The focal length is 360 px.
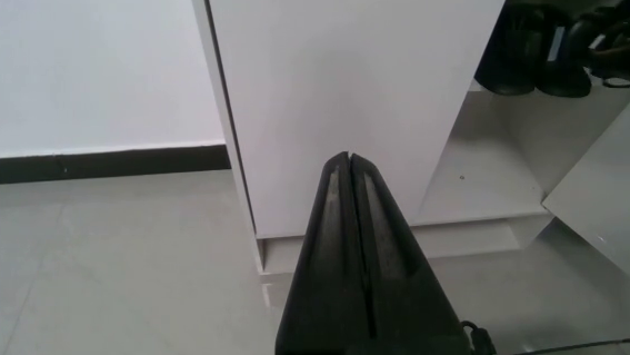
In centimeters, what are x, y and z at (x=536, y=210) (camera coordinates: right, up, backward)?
(31.2, -4.7, -50.5)

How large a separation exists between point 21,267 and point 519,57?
2.392ft

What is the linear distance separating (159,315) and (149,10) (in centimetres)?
41.0

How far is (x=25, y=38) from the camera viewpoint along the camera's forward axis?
469 mm

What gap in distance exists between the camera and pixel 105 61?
501 millimetres

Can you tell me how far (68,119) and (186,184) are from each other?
0.20 metres

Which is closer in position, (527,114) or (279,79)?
(279,79)

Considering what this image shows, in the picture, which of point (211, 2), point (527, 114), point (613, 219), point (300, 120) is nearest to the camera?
point (211, 2)

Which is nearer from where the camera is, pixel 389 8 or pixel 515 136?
pixel 389 8

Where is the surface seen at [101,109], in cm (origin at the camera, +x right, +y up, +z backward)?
(-32.5, 10.3, -55.3)

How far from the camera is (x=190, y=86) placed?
539 mm

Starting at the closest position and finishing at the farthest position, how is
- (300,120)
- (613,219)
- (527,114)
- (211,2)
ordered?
(211,2) → (300,120) → (613,219) → (527,114)

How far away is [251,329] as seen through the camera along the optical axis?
506 mm

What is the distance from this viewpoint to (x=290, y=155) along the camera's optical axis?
1.151 feet

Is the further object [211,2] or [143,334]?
[143,334]

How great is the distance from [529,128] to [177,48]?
52.1cm

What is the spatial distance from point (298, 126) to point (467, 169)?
0.32 meters

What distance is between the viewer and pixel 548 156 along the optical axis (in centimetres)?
50.6

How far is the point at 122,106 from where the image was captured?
552 millimetres

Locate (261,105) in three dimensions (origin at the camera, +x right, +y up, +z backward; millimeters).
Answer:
(-45, 60, -303)

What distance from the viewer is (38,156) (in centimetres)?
59.4

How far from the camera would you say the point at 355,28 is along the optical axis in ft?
0.86

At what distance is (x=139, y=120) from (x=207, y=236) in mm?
211
